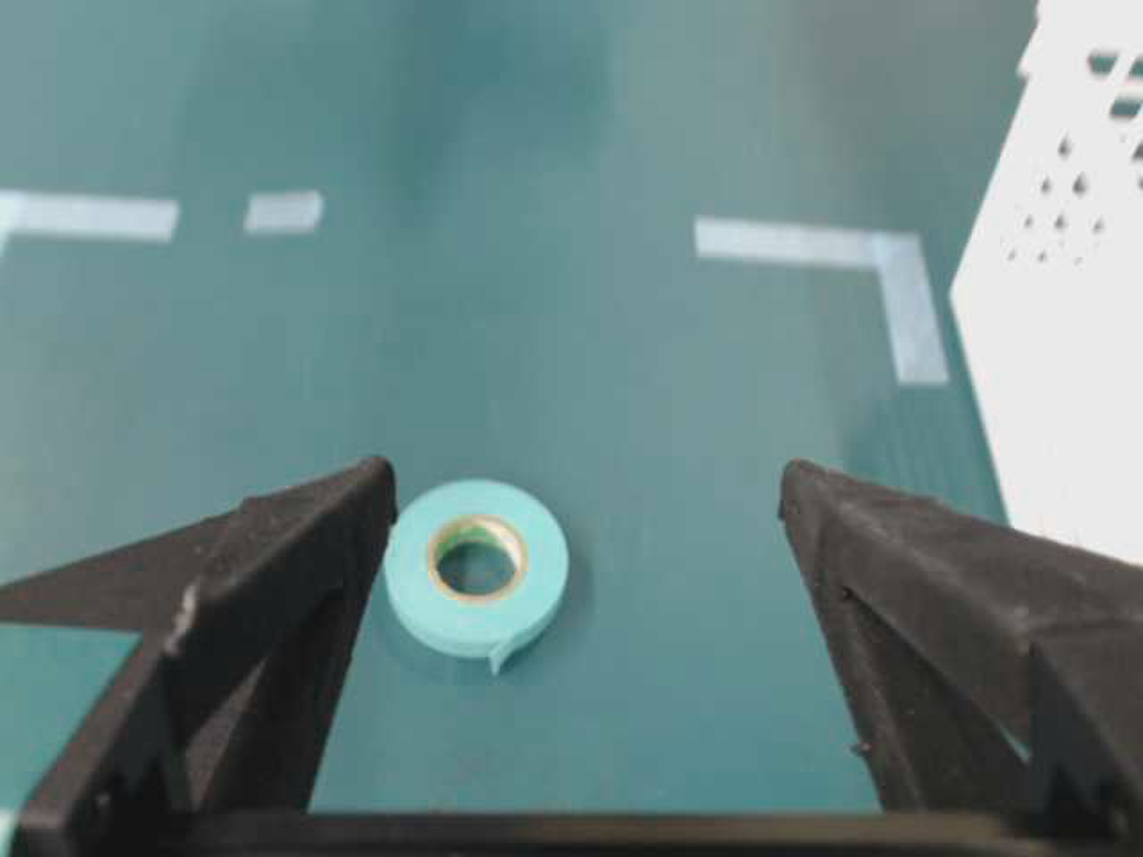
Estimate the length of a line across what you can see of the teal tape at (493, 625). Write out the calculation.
Real span: about 5.5 cm
Edge pixels: (435, 649), (515, 489)
Span in the image = sqrt((515 - 435)^2 + (649 - 489)^2) = 179 px
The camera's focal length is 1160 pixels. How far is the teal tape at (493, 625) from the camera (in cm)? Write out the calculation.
Depth = focal length * real span / span in the image = 1160 * 5.5 / 179 = 35.6 cm
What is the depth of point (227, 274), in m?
0.411
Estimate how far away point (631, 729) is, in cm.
32.4
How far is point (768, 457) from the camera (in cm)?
38.2
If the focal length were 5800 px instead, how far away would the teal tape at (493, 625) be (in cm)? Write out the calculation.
Depth = focal length * real span / span in the image = 5800 * 5.5 / 179 = 178.2 cm
